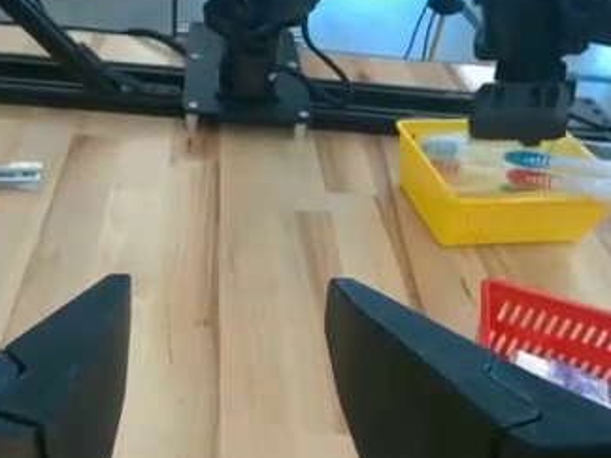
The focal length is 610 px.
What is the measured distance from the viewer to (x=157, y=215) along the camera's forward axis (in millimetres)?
476

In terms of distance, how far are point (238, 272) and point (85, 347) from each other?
0.377 meters

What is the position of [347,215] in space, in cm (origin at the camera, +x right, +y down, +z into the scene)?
(3.3, -1.1, 52.4)

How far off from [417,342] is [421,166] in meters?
0.444

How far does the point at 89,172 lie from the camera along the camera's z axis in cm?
50.1

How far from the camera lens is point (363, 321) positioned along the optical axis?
9.3cm

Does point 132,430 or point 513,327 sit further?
point 513,327

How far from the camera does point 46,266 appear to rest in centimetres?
41.2

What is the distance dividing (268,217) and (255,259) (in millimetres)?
51

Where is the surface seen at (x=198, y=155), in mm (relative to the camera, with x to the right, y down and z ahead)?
(-98, -67, 550)

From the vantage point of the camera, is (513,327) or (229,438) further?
(513,327)

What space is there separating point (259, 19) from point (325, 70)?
0.627 ft

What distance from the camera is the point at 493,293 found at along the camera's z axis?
41.1cm

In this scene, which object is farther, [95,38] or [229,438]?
[95,38]

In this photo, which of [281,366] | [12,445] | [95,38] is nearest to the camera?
[12,445]

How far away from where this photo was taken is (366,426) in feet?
0.307

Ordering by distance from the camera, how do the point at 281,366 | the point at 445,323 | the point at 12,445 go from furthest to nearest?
the point at 445,323 > the point at 281,366 > the point at 12,445

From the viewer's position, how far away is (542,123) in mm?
404

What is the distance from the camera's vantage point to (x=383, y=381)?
8.7 centimetres

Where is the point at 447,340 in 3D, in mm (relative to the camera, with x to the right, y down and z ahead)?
(18, 14, 85)

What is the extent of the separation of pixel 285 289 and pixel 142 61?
355mm

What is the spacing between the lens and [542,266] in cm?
52.1

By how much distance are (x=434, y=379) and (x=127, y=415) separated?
30.6 cm
